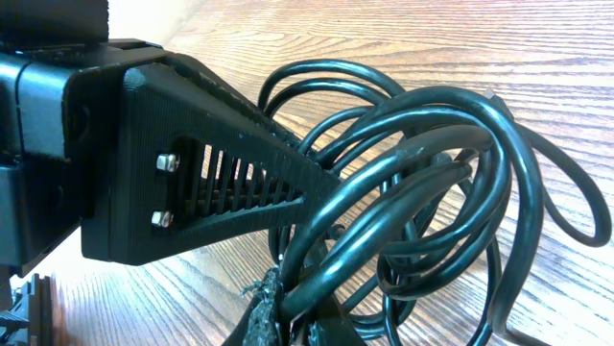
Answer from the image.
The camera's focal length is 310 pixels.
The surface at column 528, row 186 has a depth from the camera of 8.9 centimetres.
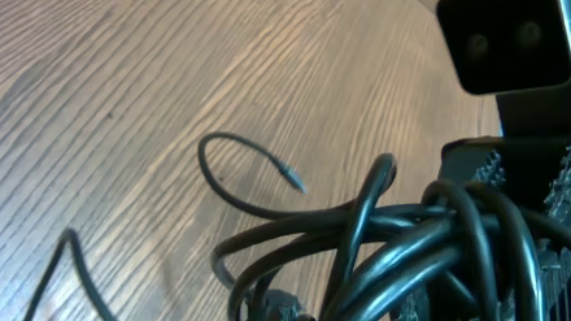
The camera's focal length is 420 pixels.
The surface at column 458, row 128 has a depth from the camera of 66.2 centimetres.
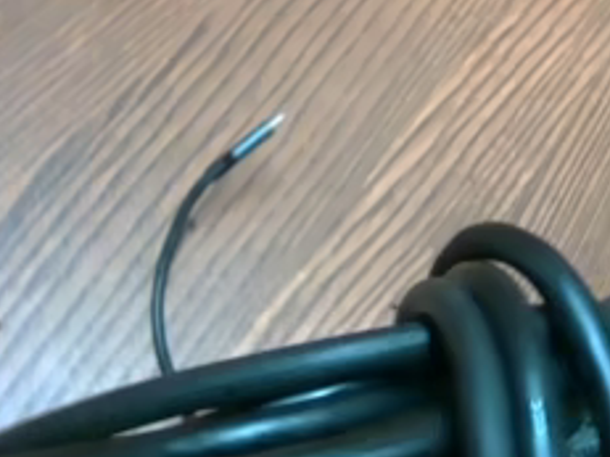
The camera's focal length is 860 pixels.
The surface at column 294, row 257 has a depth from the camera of 42.6 centimetres.
